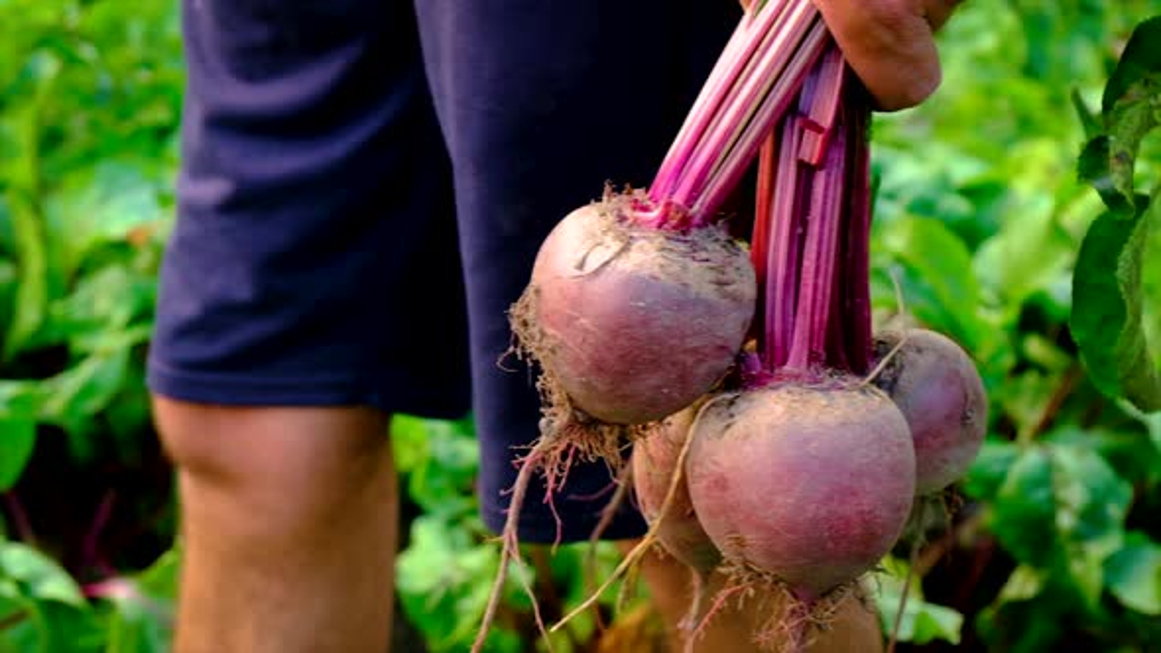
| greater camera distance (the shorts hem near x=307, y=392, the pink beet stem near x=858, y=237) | the shorts hem |
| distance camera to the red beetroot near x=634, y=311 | 38.8 in |
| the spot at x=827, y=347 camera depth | 40.3 in |
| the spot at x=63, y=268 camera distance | 68.4 in |
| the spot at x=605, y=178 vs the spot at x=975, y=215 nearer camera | the spot at x=605, y=178 |
